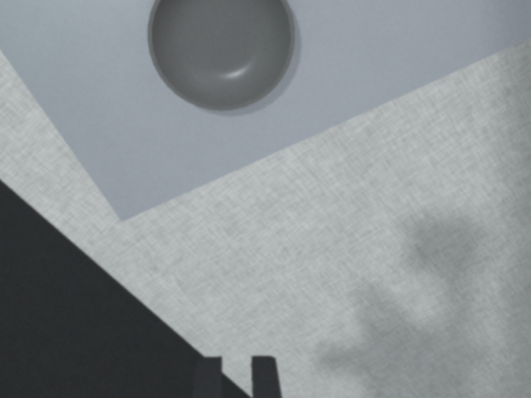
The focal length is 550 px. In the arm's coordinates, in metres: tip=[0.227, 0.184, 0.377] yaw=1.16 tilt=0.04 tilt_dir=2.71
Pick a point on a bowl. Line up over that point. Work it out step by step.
Bowl: at (221, 40)
Going straight down, the gripper lands at: (231, 41)
Offset right in the picture ≈ -0.008 m
Offset up in the picture ≈ 0.001 m
Picture right, in the arm's axes = (cos(yaw), sin(yaw)) = (cos(1.16), sin(1.16)) = (0.399, 0.917)
Picture up, in the arm's axes = (-sin(yaw), cos(yaw)) = (-0.917, 0.399)
Move = offset right × picture right + offset up × picture up = -0.008 × (0.399, 0.917) + 0.001 × (-0.917, 0.399) = (-0.004, -0.007) m
Target = tip + move = (0.227, 0.184) + (-0.004, -0.007) = (0.223, 0.177) m
Length of the move = √((-0.004)² + (-0.007)²) = 0.008 m
Lined up already (within 0.02 m)? 0.008 < 0.02, so yes
